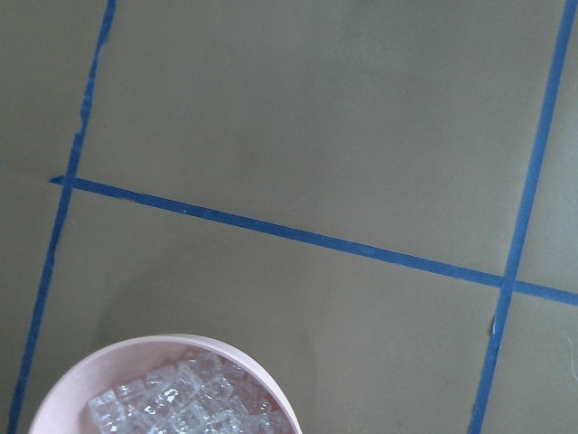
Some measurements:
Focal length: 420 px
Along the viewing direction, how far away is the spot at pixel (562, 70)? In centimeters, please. Approx. 36 cm
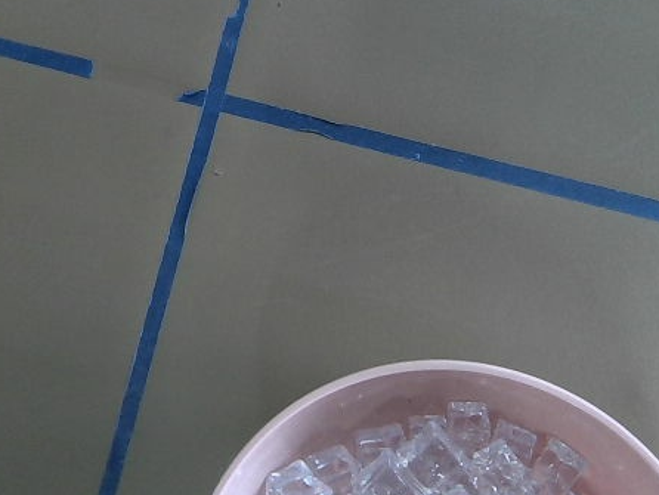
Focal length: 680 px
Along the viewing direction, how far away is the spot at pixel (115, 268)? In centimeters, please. Approx. 38 cm
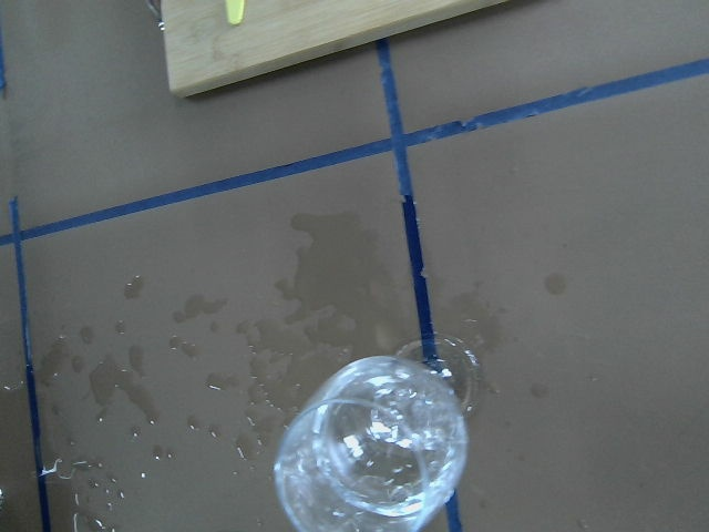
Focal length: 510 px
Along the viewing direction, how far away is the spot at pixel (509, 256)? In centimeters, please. Approx. 37 cm
